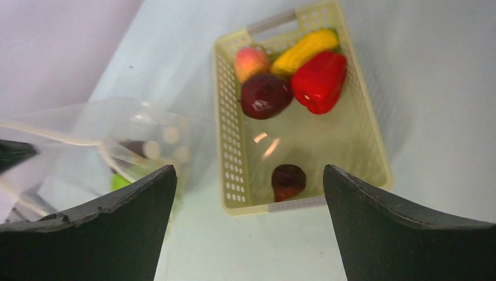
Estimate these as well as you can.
Which half of the picture would contain the part of the basket at pixel [334, 137], left or right, after a flip that keeps the left and right edges where they are? Answer in JSON.

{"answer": "right"}

If this photo were flipped top to bottom, which half would the part of the basket at pixel [334, 137] appear in, right or left? Answer in JSON.

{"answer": "right"}

